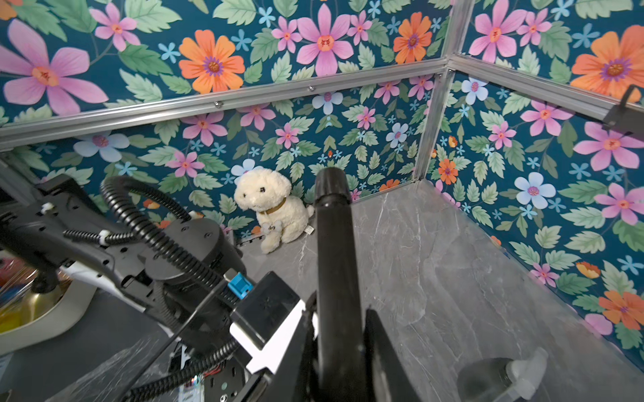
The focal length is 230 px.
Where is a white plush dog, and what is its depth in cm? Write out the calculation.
Pixel: (262, 193)
Endpoints: (255, 169), (293, 240)
Span in the image = √((293 − 255)² + (240 − 169)²) = 81 px
Actual span ≈ 22.4 cm
Distance from the camera = focal length × actual span ÷ span in the image = 230 × 22.4 ÷ 81 = 63.6 cm
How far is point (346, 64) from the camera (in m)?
0.562
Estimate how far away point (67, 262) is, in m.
0.246
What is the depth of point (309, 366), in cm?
7.5
